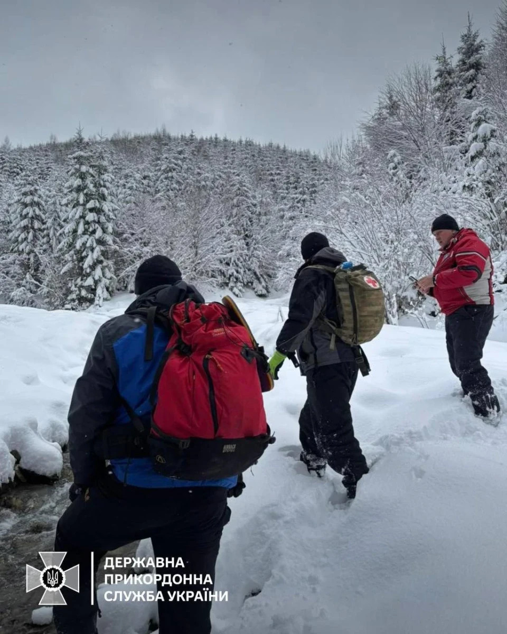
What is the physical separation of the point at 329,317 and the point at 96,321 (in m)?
9.08

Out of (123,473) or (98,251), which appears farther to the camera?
(98,251)

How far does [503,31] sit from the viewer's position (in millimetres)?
16703

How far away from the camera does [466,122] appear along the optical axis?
1808cm

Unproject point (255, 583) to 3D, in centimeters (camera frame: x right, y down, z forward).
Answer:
(1, 157, 228)

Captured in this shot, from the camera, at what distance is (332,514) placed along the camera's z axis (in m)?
2.58

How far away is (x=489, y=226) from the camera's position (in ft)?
38.5

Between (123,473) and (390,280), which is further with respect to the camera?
(390,280)

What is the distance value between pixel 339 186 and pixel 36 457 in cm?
1947

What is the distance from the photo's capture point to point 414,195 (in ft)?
40.3

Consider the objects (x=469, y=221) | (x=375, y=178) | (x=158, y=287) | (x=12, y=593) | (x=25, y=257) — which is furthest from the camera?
(x=25, y=257)

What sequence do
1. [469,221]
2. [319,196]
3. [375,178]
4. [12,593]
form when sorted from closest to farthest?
[12,593] < [469,221] < [375,178] < [319,196]

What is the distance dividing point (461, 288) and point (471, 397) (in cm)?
95

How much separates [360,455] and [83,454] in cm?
191

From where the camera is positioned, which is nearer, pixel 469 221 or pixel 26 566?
pixel 26 566

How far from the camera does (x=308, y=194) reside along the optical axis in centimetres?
3719

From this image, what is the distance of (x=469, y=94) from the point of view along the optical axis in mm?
19734

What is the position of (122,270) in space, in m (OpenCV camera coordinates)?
(-9.59, -3.39, 28.27)

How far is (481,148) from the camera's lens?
14000 mm

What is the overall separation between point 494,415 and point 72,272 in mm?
26498

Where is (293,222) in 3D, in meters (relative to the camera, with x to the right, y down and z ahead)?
(2.77, -6.54, 26.73)

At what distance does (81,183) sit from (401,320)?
20526 millimetres

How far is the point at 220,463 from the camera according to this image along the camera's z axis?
146cm
